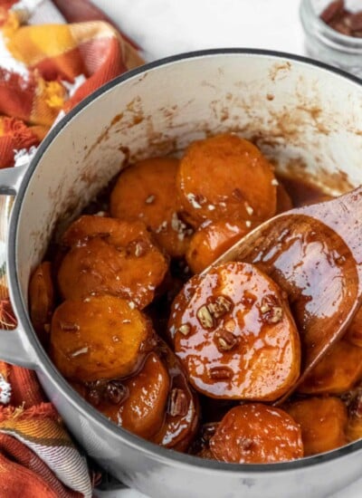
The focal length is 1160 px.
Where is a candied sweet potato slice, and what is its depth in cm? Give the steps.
Location: (235, 333)
Edge pixels: (201, 277), (275, 398)
Apparent size = sqrt((275 - 201)**2 + (398 - 277)**2) = 142 px
Physical size ~ 6.2 cm
Depth = focal length * physical size / apparent size = 1160 * 6.2 / 142 = 50.6 cm
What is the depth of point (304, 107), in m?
0.565
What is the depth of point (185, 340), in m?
0.511
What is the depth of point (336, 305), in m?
0.522
